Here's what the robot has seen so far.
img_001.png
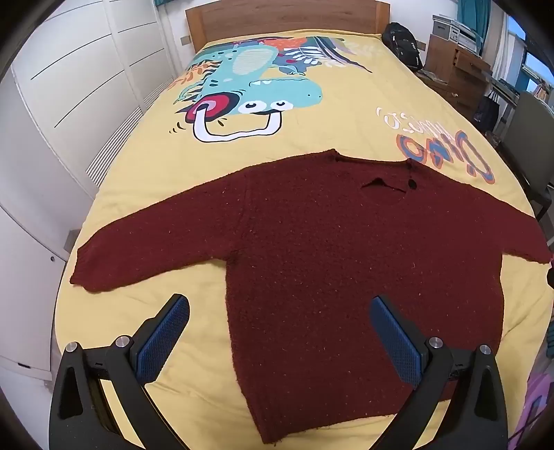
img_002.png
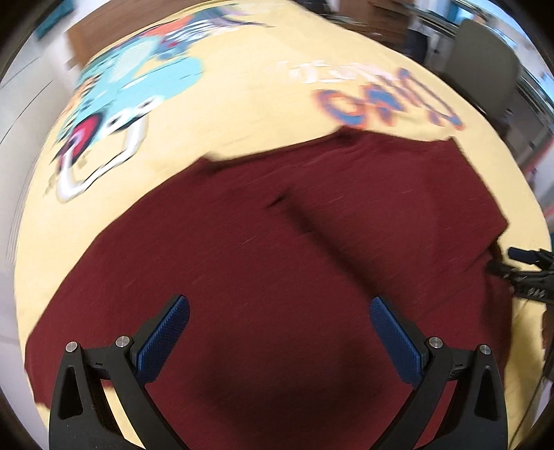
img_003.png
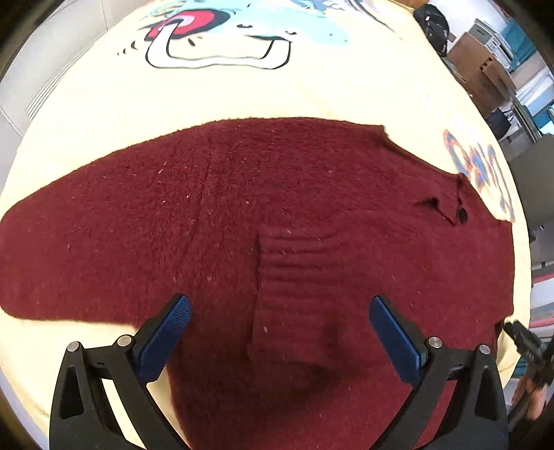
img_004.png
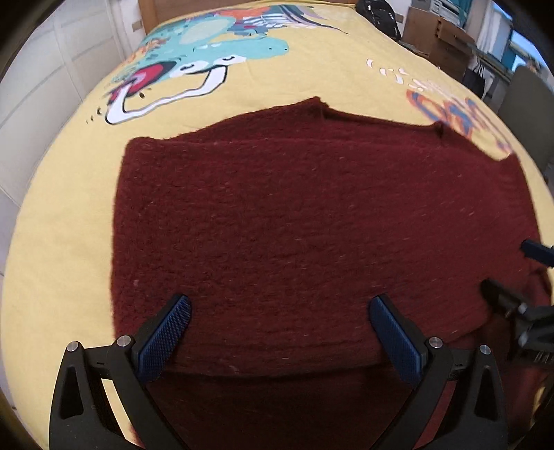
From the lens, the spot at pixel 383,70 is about 29.8 cm away.
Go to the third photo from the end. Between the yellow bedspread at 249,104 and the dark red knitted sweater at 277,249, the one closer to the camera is the dark red knitted sweater.
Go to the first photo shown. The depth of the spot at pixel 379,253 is 29.3 cm.
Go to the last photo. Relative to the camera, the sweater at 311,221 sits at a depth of 12.2 cm.
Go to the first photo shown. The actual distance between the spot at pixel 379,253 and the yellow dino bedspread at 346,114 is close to 42.2 cm.
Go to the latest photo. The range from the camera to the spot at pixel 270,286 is 10.8 cm.
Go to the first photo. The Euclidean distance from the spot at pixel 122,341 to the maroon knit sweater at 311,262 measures 25.7 cm.
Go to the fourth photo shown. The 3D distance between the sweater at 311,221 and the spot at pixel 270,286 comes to 4.3 cm.
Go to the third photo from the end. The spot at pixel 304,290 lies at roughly 17.9 cm from the camera.
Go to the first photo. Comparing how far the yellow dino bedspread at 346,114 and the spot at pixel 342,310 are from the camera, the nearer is the spot at pixel 342,310.
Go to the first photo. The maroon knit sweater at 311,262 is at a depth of 29.5 cm.
